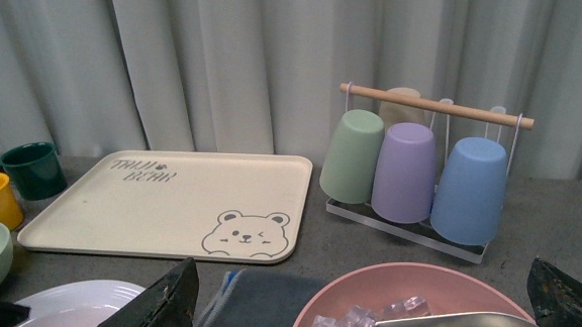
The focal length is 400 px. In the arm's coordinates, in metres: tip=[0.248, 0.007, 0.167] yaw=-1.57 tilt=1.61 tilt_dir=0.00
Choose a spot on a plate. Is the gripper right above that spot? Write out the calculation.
Plate: pixel (80, 305)
Where the gripper would land: below the image
Error right in the image ≈ -0.272 m
Error up in the image ≈ 0.234 m
Image right, in the arm's axes = (cos(yaw), sin(yaw)) = (cos(-1.57), sin(-1.57)) = (0.001, -1.000)
Image up, in the arm's axes = (-sin(yaw), cos(yaw)) = (1.000, 0.001)
Move = error right × image right + error up × image up = -0.272 × (0.001, -1.000) + 0.234 × (1.000, 0.001) = (0.234, 0.272) m
Goal = tip + move = (0.248, 0.007) + (0.234, 0.272) = (0.482, 0.279) m
Length of the move = √(0.234² + 0.272²) = 0.359 m
Lined up (within 0.02 m)? 0.359 ≥ 0.02, so no
